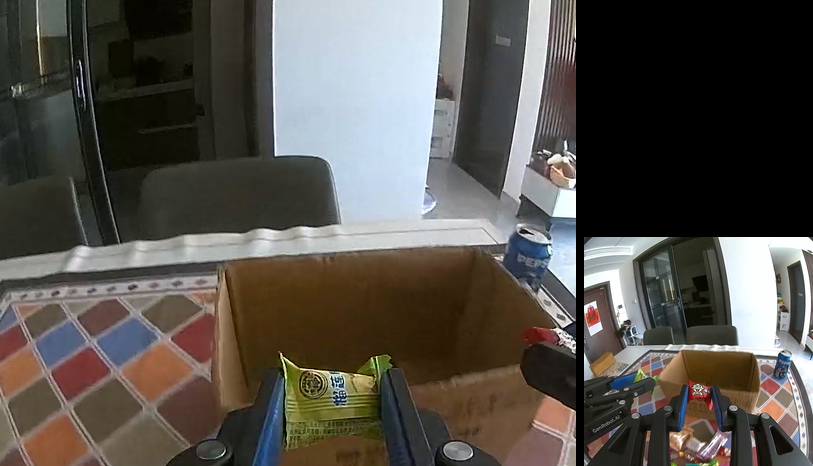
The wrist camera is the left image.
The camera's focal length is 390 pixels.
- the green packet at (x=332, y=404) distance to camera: 0.4 feet
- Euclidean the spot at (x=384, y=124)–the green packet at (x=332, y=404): 4.5 feet
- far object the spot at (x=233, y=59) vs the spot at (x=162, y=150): the spot at (x=162, y=150)
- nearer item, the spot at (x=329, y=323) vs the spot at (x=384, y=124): the spot at (x=329, y=323)
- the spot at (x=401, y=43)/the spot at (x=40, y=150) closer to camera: the spot at (x=401, y=43)
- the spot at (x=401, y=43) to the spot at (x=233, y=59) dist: 2.0 feet
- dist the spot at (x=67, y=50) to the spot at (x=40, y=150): 1.4 feet
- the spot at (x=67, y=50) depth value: 4.2 feet
